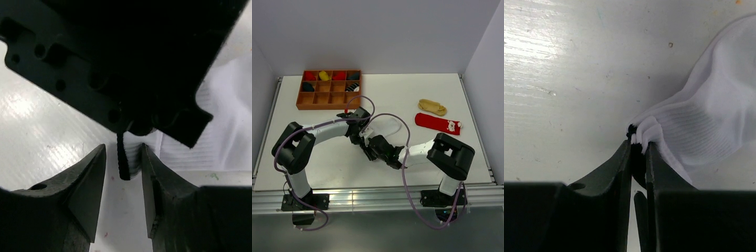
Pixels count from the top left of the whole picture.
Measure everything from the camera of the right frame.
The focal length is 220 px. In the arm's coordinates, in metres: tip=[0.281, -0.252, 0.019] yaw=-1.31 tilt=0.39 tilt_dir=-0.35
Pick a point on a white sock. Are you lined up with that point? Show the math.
White sock: pixel (751, 96)
Where the gripper would land: (640, 146)
Error right in the image ≈ 0.084 m
Error up in the image ≈ 0.024 m
Image right, in the arm's axes = (cos(yaw), sin(yaw)) = (cos(-1.31), sin(-1.31)) = (0.258, -0.966)
Image up, in the arm's axes = (-sin(yaw), cos(yaw)) = (0.966, 0.258)
Move = error right × image right + error up × image up = 0.084 × (0.258, -0.966) + 0.024 × (0.966, 0.258) = (0.045, -0.075) m
New position = tip + move = (0.281, -0.252) + (0.045, -0.075) = (0.326, -0.327) m
Length of the move = √(0.045² + (-0.075)²) = 0.087 m
Lined up (within 0.02 m)? 0.087 ≥ 0.02, so no
